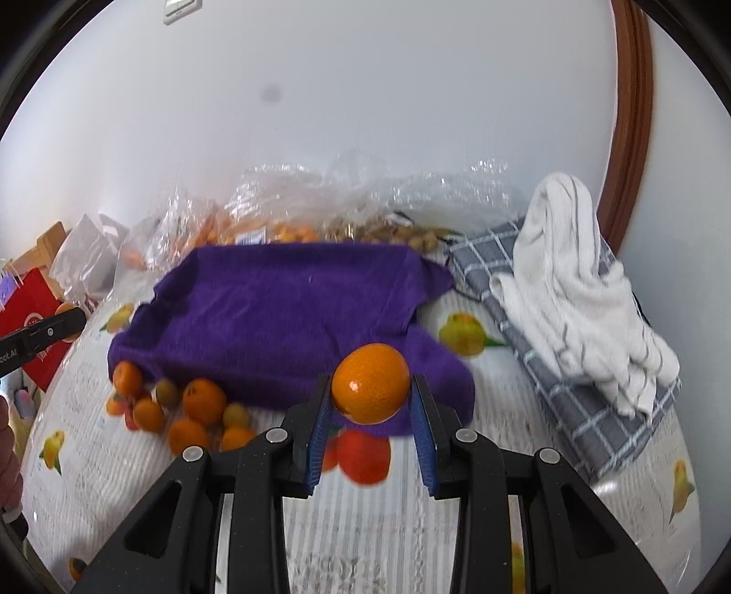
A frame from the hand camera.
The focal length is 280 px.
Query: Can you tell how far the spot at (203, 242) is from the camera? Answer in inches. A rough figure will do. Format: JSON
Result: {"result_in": 15}
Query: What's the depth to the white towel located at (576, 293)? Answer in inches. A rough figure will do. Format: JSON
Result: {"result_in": 8}
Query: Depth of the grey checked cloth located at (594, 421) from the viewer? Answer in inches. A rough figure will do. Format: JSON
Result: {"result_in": 7}
